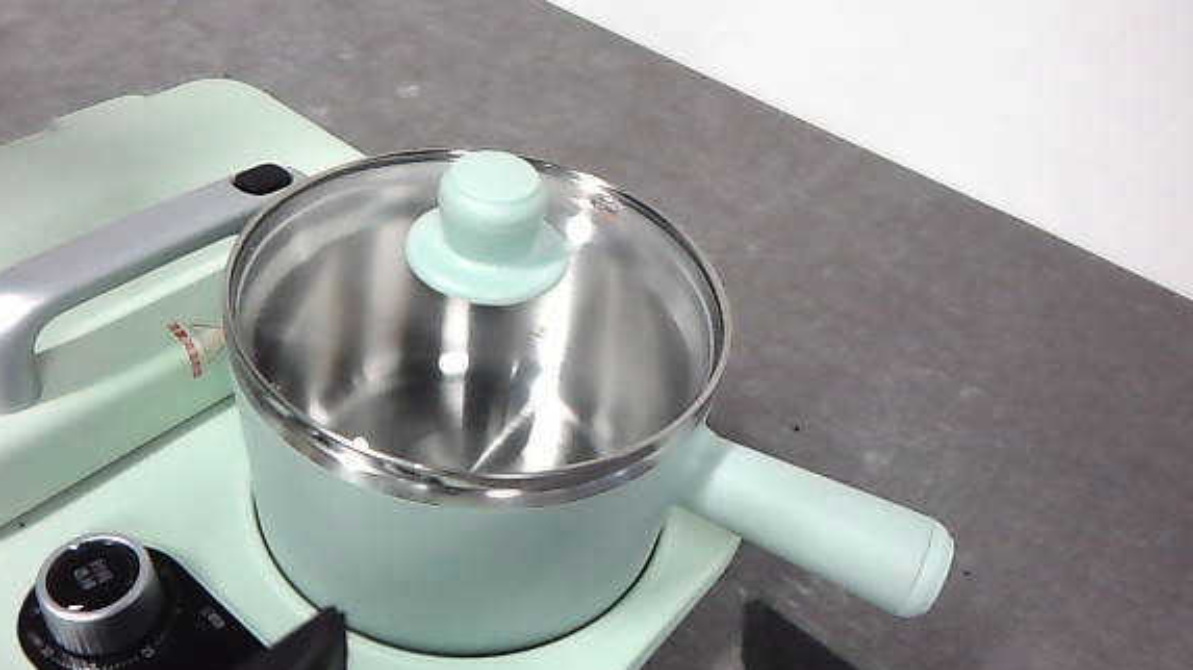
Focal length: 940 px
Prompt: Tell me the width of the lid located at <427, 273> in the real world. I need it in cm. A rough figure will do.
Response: 10 centimeters

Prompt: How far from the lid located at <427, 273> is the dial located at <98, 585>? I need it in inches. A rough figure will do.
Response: 5 inches

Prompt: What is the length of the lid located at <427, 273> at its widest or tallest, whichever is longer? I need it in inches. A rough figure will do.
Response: 6 inches

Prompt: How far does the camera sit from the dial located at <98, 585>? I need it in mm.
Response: 286 millimeters

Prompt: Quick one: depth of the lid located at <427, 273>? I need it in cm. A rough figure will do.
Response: 27 centimeters

